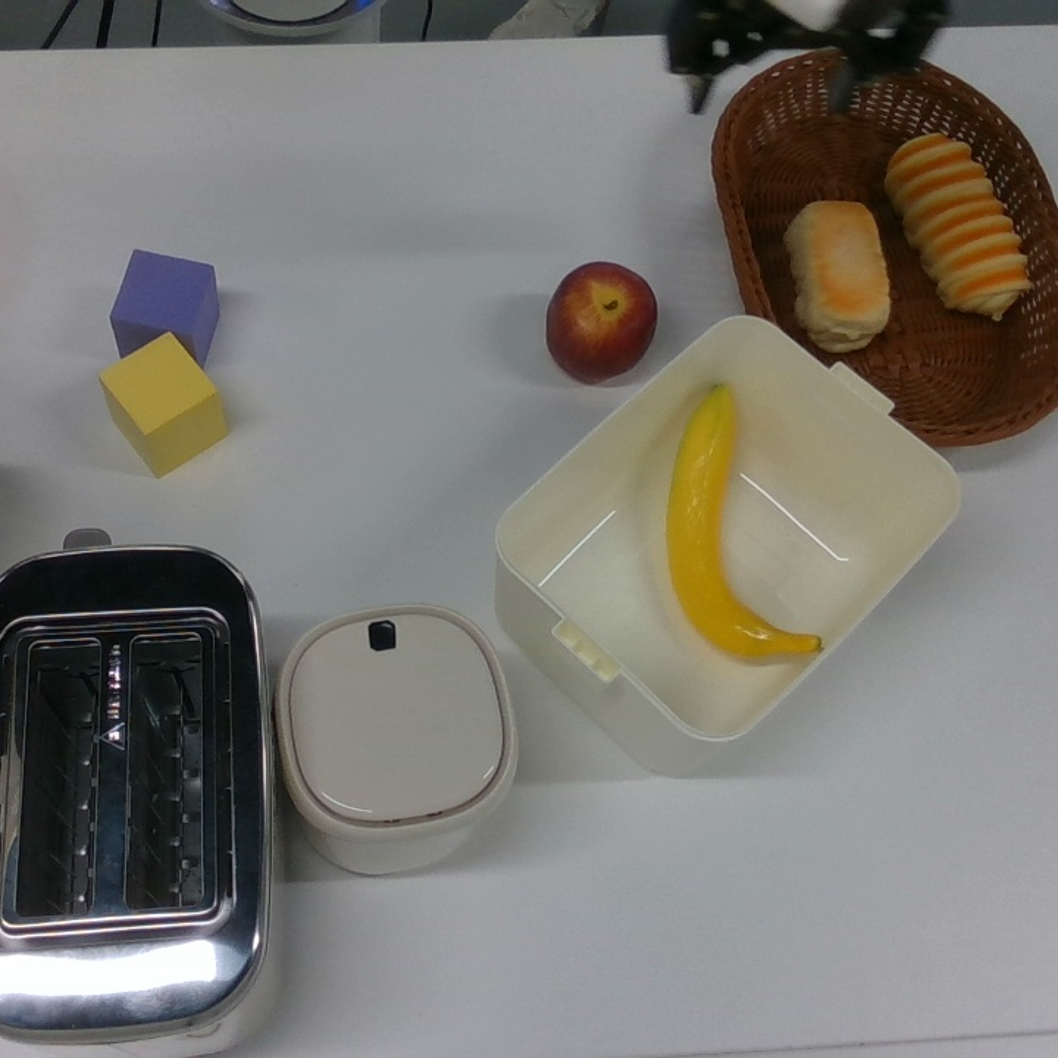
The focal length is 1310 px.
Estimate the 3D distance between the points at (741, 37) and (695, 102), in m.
0.056
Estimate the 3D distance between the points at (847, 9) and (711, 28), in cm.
10.1
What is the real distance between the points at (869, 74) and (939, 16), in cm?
5.5
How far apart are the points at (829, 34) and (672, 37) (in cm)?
8.6
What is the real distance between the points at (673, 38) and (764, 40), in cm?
5.5
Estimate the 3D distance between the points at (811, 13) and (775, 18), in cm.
11.5
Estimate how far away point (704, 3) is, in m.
0.696
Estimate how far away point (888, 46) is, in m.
0.752
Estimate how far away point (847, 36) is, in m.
0.710
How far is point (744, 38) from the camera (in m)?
0.737
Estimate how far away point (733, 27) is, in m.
0.735
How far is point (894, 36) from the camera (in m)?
0.753
